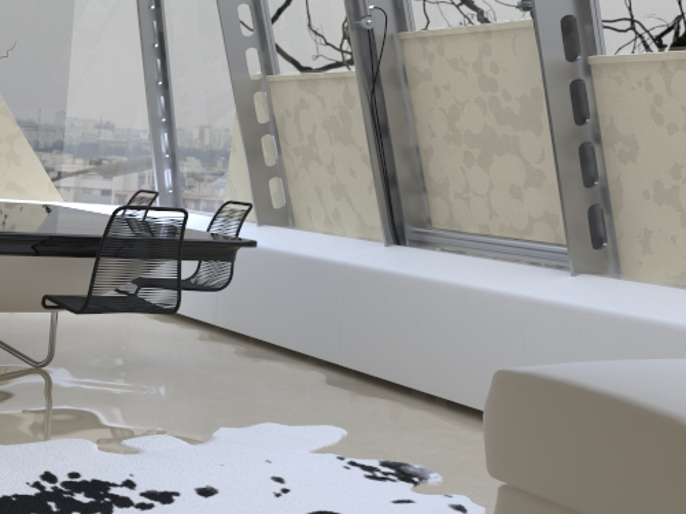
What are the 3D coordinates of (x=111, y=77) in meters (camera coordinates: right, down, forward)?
(-1.81, -1.41, 9.52)

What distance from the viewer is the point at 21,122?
9456 mm

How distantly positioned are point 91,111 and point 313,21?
2.74 m

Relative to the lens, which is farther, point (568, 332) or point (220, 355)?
point (220, 355)

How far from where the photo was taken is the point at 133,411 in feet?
17.8

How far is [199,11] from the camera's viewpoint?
29.0 ft

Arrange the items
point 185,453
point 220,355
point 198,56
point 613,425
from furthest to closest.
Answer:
point 198,56 > point 220,355 > point 185,453 > point 613,425

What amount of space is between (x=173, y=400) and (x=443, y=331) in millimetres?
1345

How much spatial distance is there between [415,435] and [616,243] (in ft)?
4.38

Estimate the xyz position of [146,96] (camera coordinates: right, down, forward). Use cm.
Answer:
(-153, -124, 940)

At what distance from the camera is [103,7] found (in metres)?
9.30

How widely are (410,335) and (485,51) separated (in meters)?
1.49

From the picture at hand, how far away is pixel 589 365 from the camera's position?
1.80 metres

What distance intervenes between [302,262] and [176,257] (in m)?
1.97

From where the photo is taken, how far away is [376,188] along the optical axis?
685cm

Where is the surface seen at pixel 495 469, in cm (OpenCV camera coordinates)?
(22, 31, 178)

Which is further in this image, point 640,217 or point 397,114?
point 397,114

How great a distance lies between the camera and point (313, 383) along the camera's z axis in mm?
6500

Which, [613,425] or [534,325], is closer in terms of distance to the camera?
[613,425]

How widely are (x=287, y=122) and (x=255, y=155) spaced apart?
328mm

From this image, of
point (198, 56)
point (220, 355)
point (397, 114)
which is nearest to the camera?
point (397, 114)

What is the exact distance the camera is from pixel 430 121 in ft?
21.9

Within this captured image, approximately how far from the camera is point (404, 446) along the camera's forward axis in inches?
202
